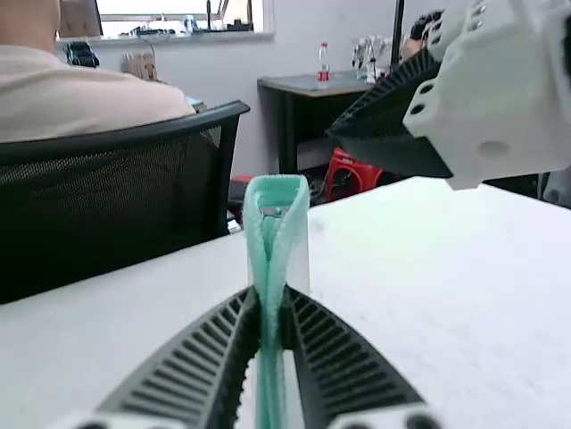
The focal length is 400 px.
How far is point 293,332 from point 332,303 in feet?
1.063

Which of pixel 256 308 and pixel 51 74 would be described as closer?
pixel 256 308

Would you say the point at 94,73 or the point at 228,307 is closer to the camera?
the point at 228,307

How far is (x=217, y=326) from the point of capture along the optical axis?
115 mm

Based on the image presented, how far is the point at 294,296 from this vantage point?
0.132 m

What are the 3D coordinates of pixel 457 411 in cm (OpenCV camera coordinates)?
(14.2, 15.9, 32.0)

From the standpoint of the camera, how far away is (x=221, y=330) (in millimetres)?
113

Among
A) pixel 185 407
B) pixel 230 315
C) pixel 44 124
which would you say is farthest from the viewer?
pixel 44 124

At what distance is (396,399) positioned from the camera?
3.40 inches

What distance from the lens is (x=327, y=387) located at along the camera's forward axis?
0.303ft

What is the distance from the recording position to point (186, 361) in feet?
0.327

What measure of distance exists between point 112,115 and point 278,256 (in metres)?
0.510

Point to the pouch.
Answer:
[277, 214]

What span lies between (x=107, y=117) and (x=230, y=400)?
541 millimetres

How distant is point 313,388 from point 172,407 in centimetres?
3.2

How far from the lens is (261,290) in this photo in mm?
132

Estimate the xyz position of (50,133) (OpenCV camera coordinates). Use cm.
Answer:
(-29.3, -9.7, 52.9)

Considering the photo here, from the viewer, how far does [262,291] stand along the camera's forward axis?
0.432 ft
